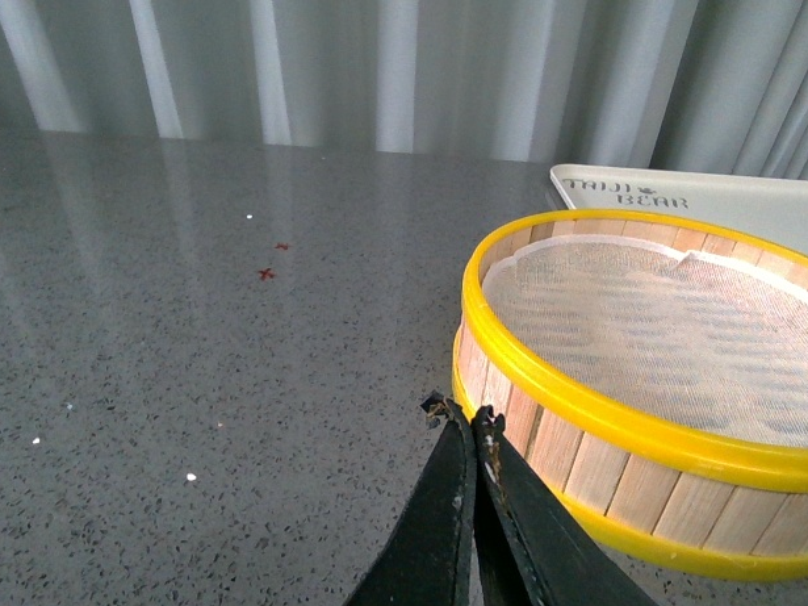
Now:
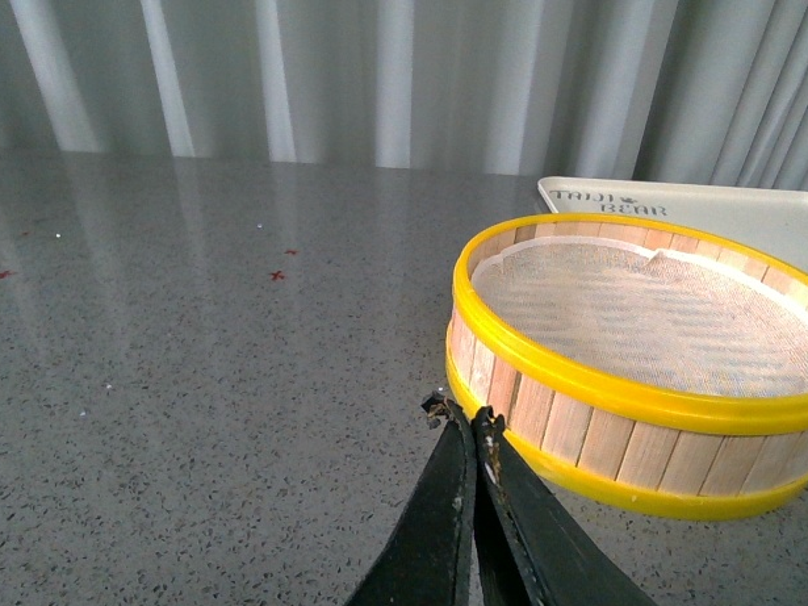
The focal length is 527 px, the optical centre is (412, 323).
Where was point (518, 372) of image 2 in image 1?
[539, 405]
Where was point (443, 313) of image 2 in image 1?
[449, 319]
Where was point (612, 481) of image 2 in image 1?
[648, 535]
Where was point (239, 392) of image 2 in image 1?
[218, 414]
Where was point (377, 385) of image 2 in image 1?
[375, 407]
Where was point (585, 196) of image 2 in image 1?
[600, 186]
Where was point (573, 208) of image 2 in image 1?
[588, 199]
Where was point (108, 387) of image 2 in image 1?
[68, 406]
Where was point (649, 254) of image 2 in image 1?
[679, 256]
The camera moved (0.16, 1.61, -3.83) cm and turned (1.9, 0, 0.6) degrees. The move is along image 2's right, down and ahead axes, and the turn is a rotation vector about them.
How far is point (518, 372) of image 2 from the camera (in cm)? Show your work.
Match in image 1: (539, 405)
Lens distortion: small
With the camera's turn undone = (539, 405) rotated by (-1.9, 0, -0.6) degrees = (541, 422)
Parallax in y = 422 - 372 = 50 px
Pixels from centre = 422 - 323 = 99 px
Depth = (focal length × move down - pixels from centre × move ahead) / parallax = (527 × 1.61 - 99 × (-3.83)) / 50 = (848.47 - (-379.17)) / 50 = 1227.64 / 50 = 24.6 cm
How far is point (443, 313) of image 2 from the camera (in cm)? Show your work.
Match in image 1: (449, 319)
Lens distortion: small
With the camera's turn undone = (449, 319) rotated by (-1.9, 0, -0.6) degrees = (449, 336)
Parallax in y = 336 - 313 = 23 px
Pixels from centre = 336 - 323 = 13 px
Depth = (focal length × move down - pixels from centre × move ahead) / parallax = (527 × 1.61 - 13 × (-3.83)) / 23 = (848.47 - (-49.79)) / 23 = 898.26 / 23 = 39.1 cm
